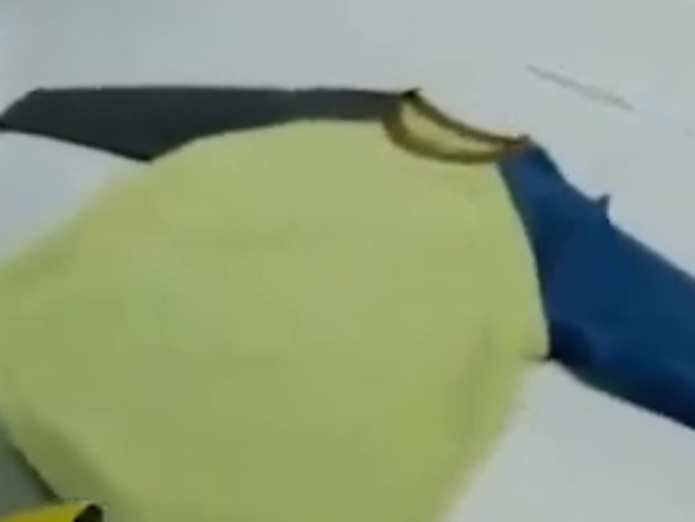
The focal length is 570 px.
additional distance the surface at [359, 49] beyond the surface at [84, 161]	13.6 cm
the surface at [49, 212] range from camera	44.0 cm
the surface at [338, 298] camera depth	35.4 cm
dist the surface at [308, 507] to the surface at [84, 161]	38.8 cm
